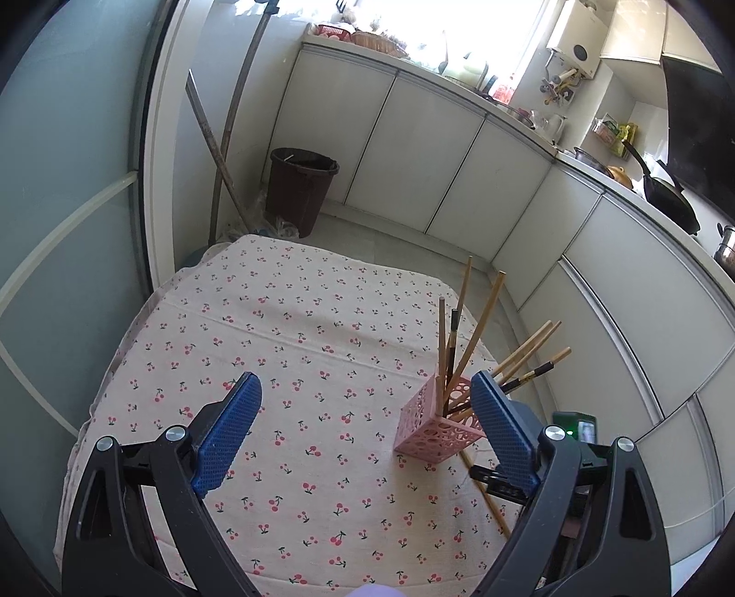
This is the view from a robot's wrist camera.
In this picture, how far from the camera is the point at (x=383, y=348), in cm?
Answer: approximately 44.2 cm
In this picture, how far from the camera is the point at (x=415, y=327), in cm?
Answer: approximately 50.3 cm
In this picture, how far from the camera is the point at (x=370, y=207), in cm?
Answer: approximately 124.4 cm
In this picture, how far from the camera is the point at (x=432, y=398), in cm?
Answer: approximately 28.5 cm
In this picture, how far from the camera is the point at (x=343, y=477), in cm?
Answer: approximately 27.6 cm
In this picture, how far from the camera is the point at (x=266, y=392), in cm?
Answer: approximately 32.1 cm
